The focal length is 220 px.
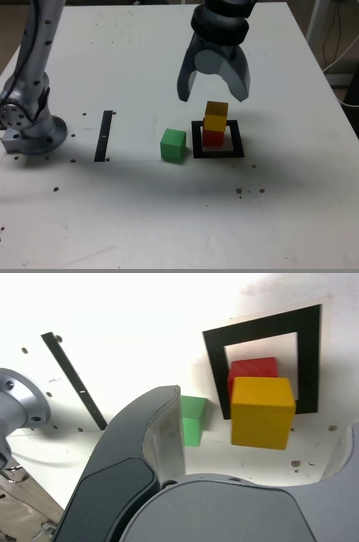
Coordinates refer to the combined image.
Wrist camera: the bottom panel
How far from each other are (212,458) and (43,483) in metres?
0.430

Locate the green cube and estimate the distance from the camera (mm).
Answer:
[193, 420], 220 mm

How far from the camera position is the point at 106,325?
0.753 ft

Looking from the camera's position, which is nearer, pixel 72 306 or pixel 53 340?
pixel 72 306

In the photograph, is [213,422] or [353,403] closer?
[353,403]

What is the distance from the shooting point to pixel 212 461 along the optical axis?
0.309m

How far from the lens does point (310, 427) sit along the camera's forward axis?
235mm

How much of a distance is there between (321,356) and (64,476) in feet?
1.616

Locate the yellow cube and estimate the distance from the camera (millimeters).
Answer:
(262, 411), 149 millimeters

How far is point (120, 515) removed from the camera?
0.194ft

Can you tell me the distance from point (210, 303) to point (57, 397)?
253 millimetres

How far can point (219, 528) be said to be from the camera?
0.050m

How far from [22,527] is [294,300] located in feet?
14.582

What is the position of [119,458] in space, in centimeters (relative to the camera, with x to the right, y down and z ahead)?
(-2.0, 1.7, 7.6)

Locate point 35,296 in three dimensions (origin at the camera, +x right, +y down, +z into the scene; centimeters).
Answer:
(-15.2, -11.9, 23.2)

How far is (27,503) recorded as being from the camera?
2.773 meters

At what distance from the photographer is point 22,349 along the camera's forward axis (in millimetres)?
281

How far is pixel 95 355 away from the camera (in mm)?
255

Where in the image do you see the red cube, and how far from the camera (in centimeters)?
(252, 367), 19.6 centimeters

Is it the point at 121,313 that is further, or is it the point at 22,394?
the point at 22,394
